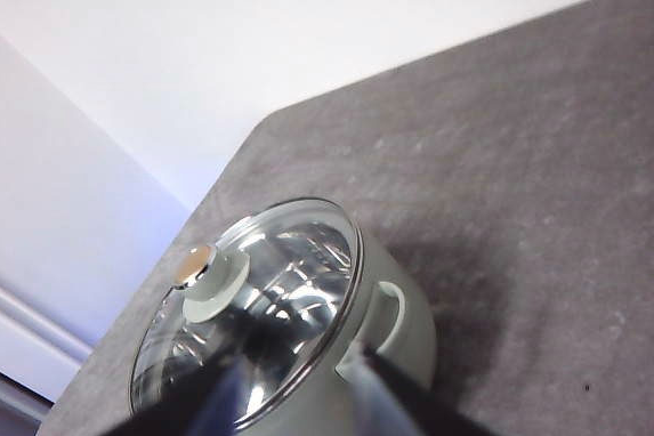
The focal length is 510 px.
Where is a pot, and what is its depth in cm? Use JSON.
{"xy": [297, 289], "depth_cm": 51.0}
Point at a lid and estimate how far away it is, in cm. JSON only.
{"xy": [264, 292], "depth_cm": 51.1}
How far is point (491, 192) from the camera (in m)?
0.529
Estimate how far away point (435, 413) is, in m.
0.093
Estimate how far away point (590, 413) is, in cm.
33.9
